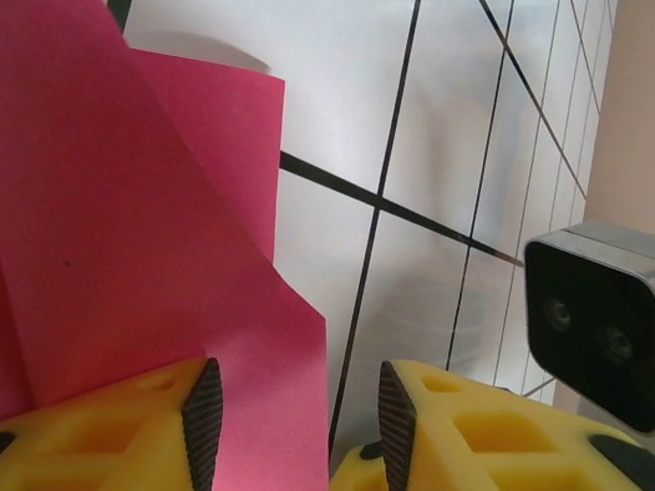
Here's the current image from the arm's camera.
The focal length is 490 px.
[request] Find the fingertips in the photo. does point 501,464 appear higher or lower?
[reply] lower
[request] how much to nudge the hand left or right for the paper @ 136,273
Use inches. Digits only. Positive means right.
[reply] -1.1
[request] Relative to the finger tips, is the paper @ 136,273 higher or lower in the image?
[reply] higher
